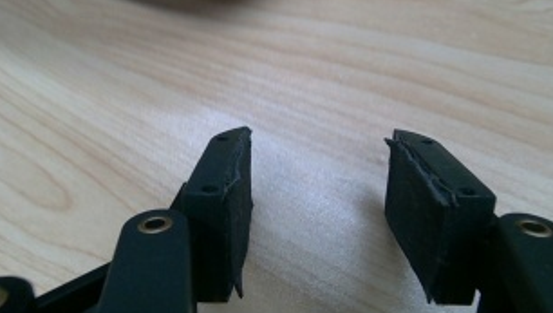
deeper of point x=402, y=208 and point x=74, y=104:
point x=74, y=104
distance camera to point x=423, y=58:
13.8 cm
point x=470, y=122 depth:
12.5 cm
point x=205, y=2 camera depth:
15.4 cm
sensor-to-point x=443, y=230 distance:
6.9 cm
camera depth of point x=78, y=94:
13.2 cm
